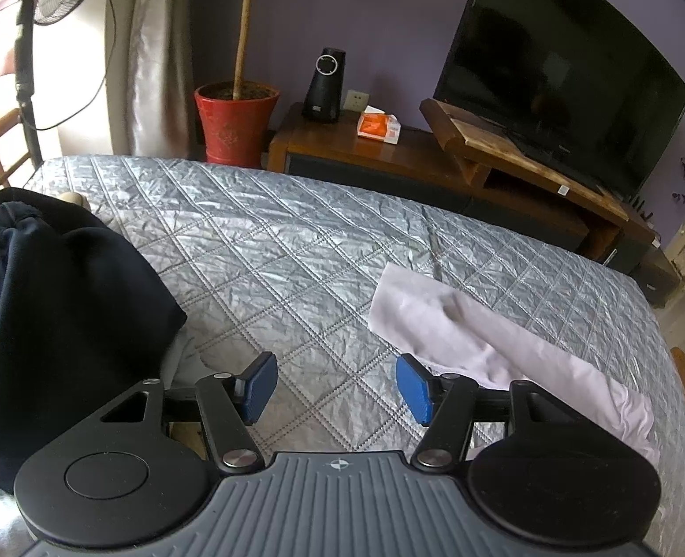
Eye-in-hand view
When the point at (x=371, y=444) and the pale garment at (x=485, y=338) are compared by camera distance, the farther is the pale garment at (x=485, y=338).
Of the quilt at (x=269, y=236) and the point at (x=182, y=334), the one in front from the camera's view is the point at (x=182, y=334).
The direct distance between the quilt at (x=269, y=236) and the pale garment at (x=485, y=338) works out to 24.5 cm.
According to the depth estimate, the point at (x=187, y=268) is 24.2 cm from the camera.
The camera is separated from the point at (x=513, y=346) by 26.8 cm.
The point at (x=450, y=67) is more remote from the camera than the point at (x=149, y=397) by 47.6 cm.
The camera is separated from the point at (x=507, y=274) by 33.9 cm.
